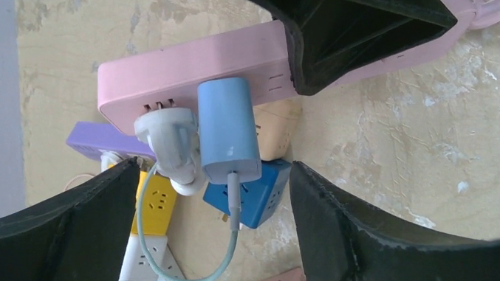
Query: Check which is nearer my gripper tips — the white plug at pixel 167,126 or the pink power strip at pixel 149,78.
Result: It's the white plug.
